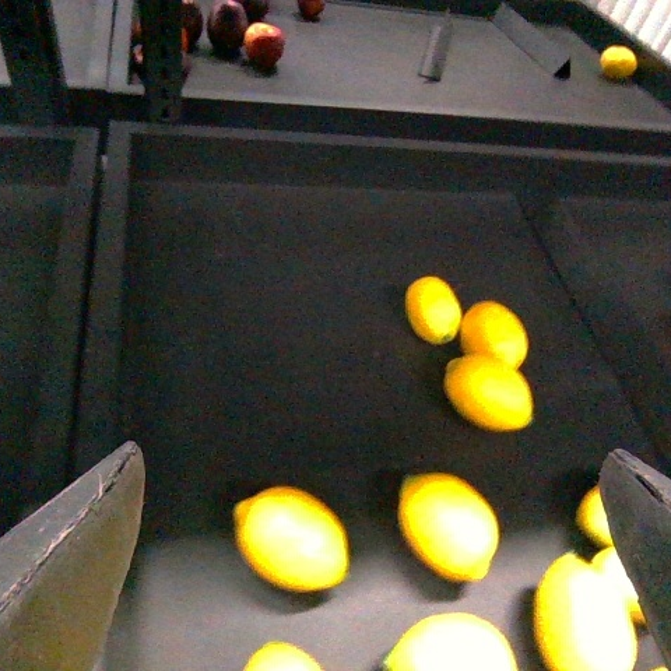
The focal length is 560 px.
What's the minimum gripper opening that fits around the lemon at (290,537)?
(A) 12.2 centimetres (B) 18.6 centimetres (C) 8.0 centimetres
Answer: C
